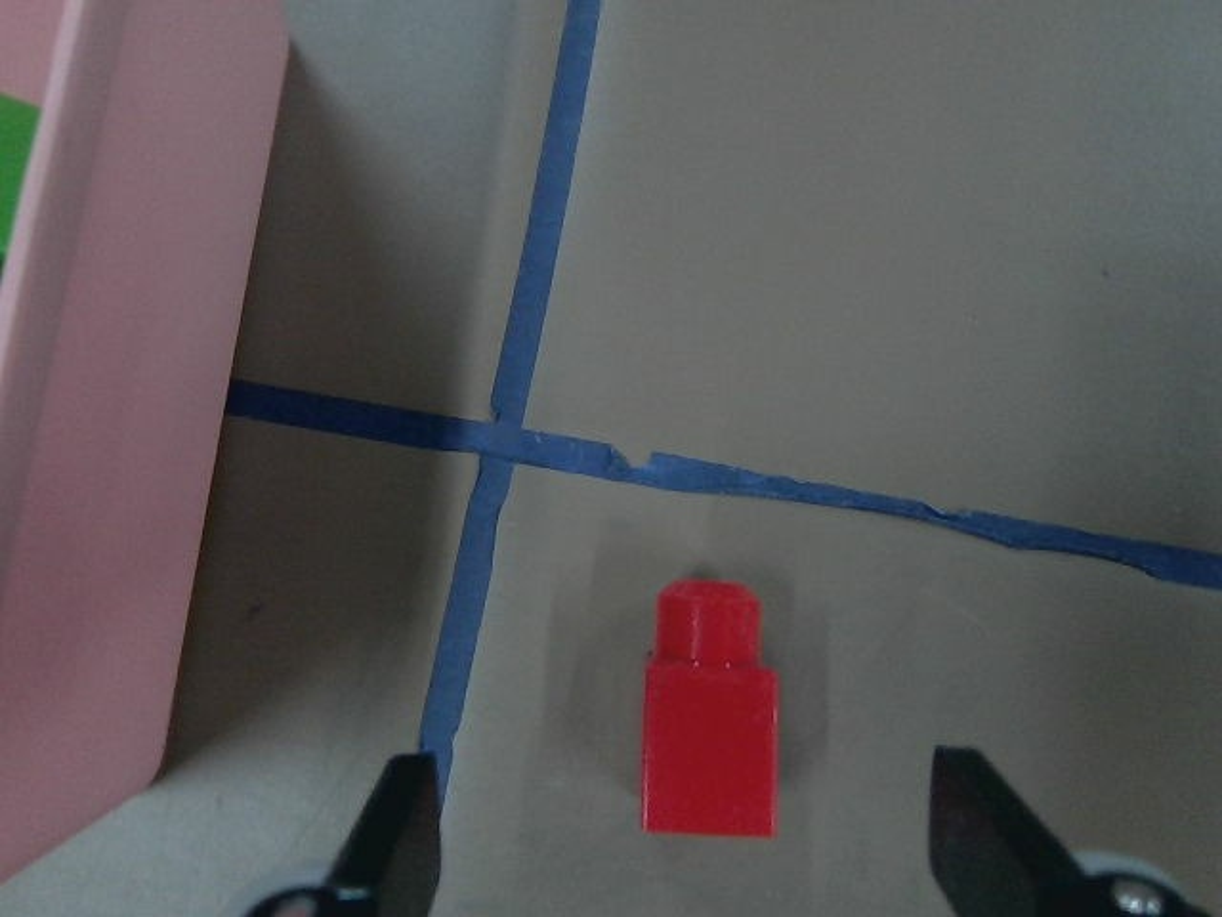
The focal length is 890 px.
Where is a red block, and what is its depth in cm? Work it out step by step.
Location: (711, 696)
Endpoints: (708, 833), (712, 581)
Apparent span = √((712 − 708)² + (833 − 581)²) = 252 px
Real span ≈ 6.0 cm
Distance from the camera = focal length × real span / apparent span = 890 × 6.0 / 252 = 21.2 cm
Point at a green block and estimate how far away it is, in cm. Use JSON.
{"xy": [20, 115], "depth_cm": 21.9}
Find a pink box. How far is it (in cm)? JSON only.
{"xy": [155, 90], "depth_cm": 17.6}
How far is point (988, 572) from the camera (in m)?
0.242
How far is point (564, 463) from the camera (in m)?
0.245
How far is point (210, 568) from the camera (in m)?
0.240
